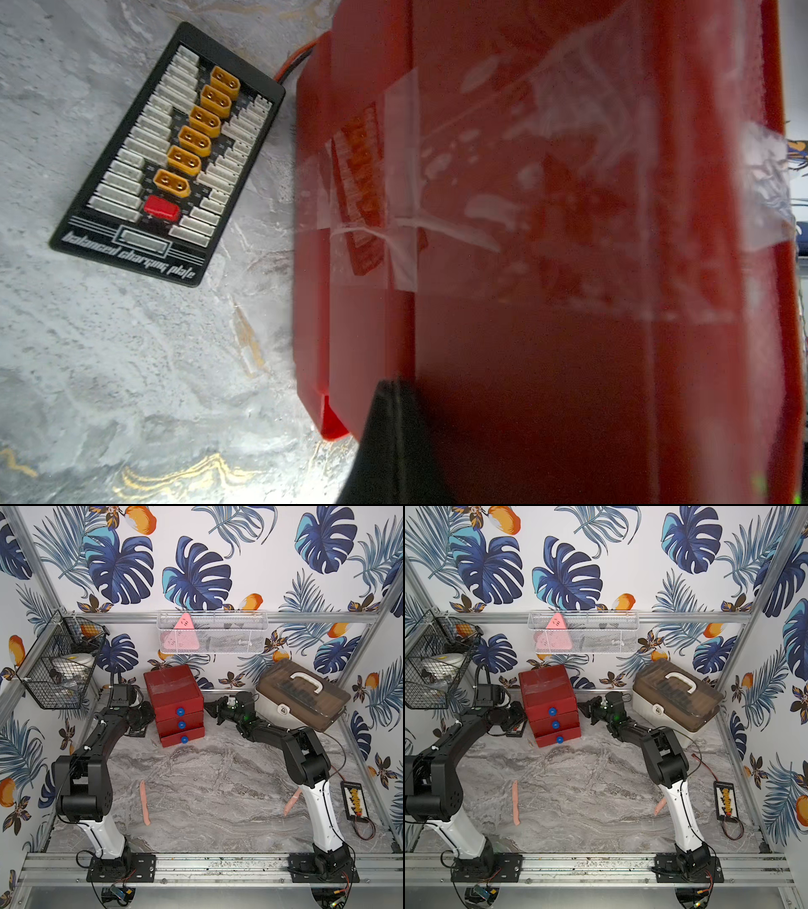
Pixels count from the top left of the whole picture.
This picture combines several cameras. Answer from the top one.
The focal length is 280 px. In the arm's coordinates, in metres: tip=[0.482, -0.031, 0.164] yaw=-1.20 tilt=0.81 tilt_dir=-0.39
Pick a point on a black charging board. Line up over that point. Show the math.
Black charging board: at (170, 156)
Going straight down, the gripper lands at: (374, 382)
Offset right in the image ≈ -0.071 m
Offset up in the image ≈ 0.102 m
Image right, in the arm's axes = (cos(yaw), sin(yaw)) = (cos(-1.20), sin(-1.20)) = (0.362, -0.932)
Image up, in the arm's axes = (-sin(yaw), cos(yaw)) = (0.932, 0.362)
Move = offset right · image right + offset up · image up = -0.071 · (0.362, -0.932) + 0.102 · (0.932, 0.362) = (0.069, 0.103) m
Goal = tip + move = (0.482, -0.031) + (0.069, 0.103) = (0.551, 0.072) m
Distance to move = √(0.069² + 0.103²) = 0.124 m
Already lined up (within 0.02 m)? 0.124 ≥ 0.02, so no
